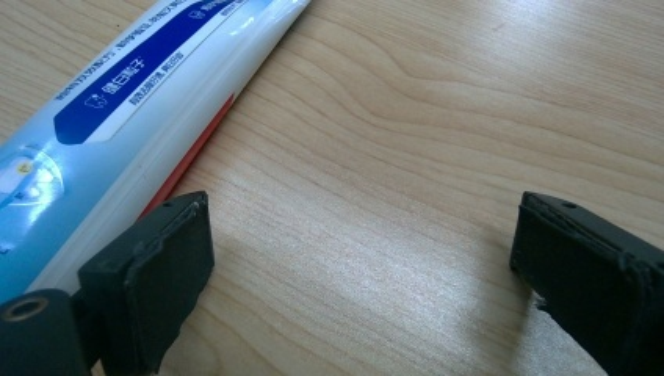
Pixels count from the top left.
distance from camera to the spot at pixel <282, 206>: 110 millimetres
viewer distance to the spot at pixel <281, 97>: 130 millimetres
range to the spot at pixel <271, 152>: 119 millimetres
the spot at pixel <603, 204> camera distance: 109 millimetres
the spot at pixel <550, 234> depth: 73 millimetres
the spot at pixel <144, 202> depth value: 94 millimetres
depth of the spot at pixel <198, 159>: 118 millimetres
